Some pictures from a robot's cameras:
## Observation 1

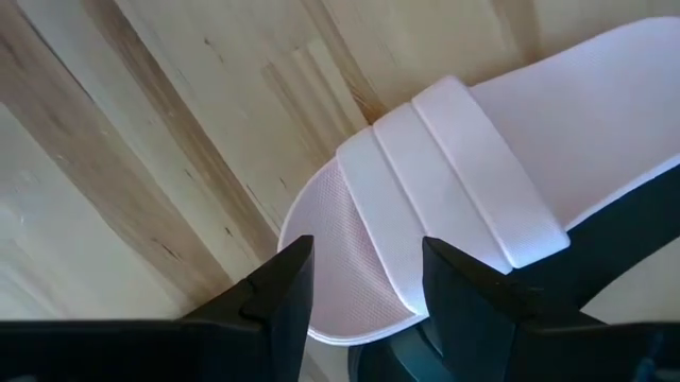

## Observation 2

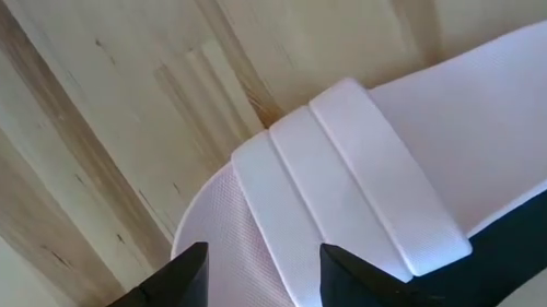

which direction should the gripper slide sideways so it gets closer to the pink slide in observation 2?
right

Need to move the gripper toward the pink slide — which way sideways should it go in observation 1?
right

